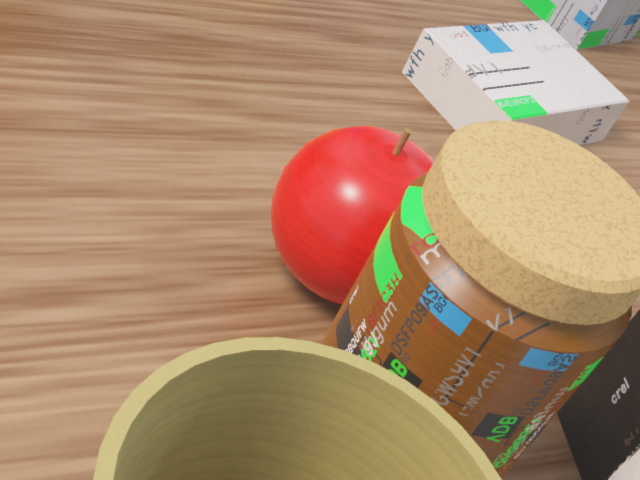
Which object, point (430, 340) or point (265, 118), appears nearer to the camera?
point (430, 340)

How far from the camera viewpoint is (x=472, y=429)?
269 millimetres

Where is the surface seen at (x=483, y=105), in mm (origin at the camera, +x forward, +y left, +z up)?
(484, -74, 61)

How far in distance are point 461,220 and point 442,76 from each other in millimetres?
266

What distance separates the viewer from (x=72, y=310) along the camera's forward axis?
0.34 meters

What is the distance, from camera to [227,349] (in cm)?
19.4

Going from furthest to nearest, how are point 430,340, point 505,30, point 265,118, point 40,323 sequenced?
point 505,30
point 265,118
point 40,323
point 430,340

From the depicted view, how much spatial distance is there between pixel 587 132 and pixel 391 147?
0.20 meters

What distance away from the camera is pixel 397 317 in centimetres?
26.4

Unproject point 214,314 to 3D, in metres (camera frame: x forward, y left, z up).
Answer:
(0.360, 0.036, -0.025)

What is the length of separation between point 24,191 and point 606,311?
8.26 inches

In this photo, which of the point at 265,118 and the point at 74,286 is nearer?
the point at 74,286

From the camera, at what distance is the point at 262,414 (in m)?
0.21

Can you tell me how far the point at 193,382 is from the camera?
0.629 ft

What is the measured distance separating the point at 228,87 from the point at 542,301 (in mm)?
247

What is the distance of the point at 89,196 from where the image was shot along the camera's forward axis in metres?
0.38

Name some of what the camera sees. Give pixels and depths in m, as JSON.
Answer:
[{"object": "jar", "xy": [499, 281], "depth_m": 0.243}]

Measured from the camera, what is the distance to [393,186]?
0.35m
